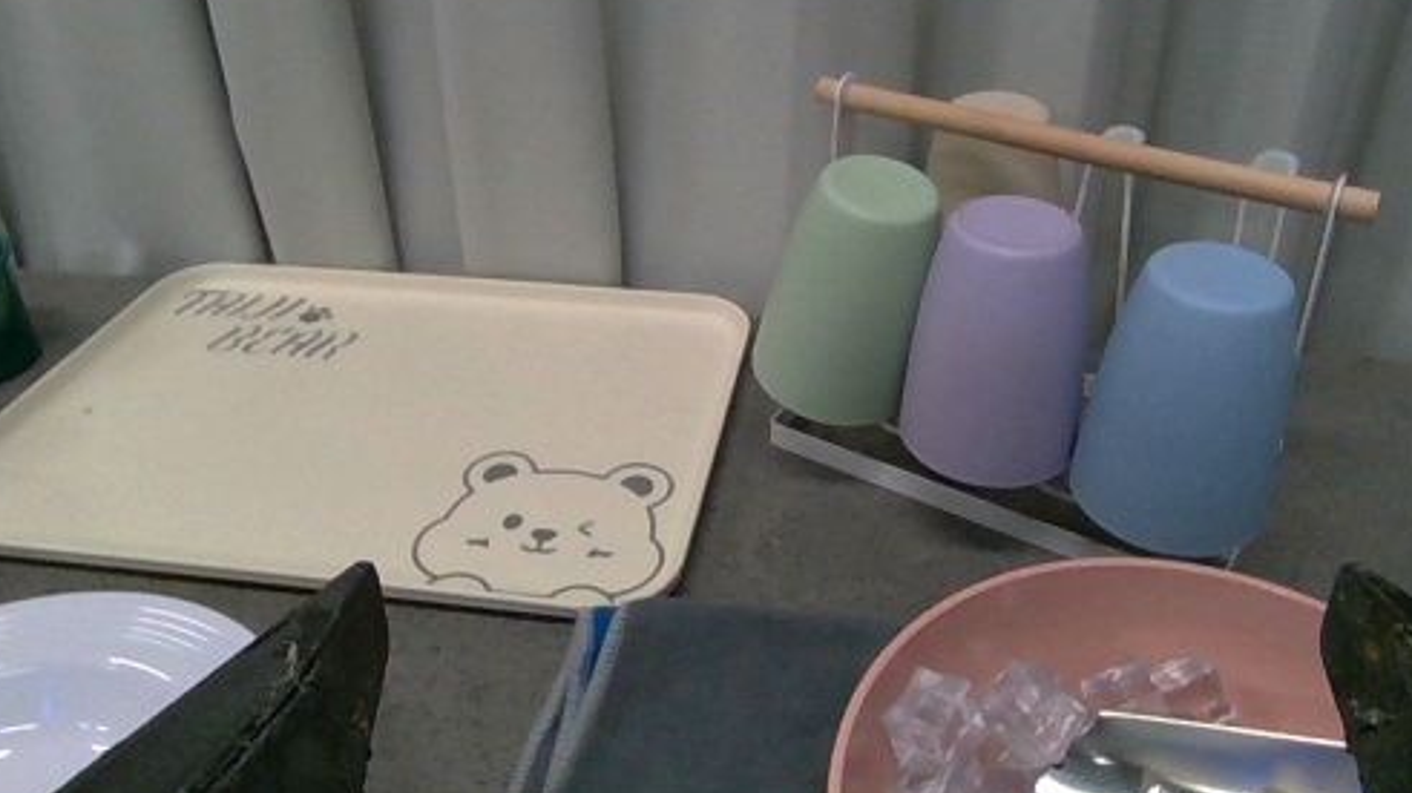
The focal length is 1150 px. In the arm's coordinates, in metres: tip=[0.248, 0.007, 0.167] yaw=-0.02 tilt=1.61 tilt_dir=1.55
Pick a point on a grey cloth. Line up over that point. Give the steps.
Grey cloth: at (694, 757)
Spot straight below the gripper: below the picture
Gap right in the picture ≈ -0.032 m
Gap up in the picture ≈ 0.216 m
Picture right, in the arm's axes = (cos(yaw), sin(yaw)) = (cos(-0.02), sin(-0.02)) = (1.000, -0.020)
Picture up, in the arm's axes = (-sin(yaw), cos(yaw)) = (0.020, 1.000)
Move = gap right × picture right + gap up × picture up = -0.032 × (1.000, -0.020) + 0.216 × (0.020, 1.000) = (-0.028, 0.217) m
Goal = tip + move = (0.248, 0.007) + (-0.028, 0.217) = (0.220, 0.224) m
Length of the move = √((-0.028)² + 0.217²) = 0.219 m
Already lined up (within 0.02 m)? 0.219 ≥ 0.02, so no
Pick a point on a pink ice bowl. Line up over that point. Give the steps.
Pink ice bowl: at (1085, 616)
Spot straight below the gripper: below the picture
Gap right in the picture ≈ 0.101 m
Gap up in the picture ≈ 0.214 m
Picture right, in the arm's axes = (cos(yaw), sin(yaw)) = (cos(-0.02), sin(-0.02)) = (1.000, -0.020)
Picture up, in the arm's axes = (-sin(yaw), cos(yaw)) = (0.020, 1.000)
Move = gap right × picture right + gap up × picture up = 0.101 × (1.000, -0.020) + 0.214 × (0.020, 1.000) = (0.105, 0.212) m
Goal = tip + move = (0.248, 0.007) + (0.105, 0.212) = (0.353, 0.219) m
Length of the move = √(0.105² + 0.212²) = 0.237 m
Already lined up (within 0.02 m)? 0.237 ≥ 0.02, so no
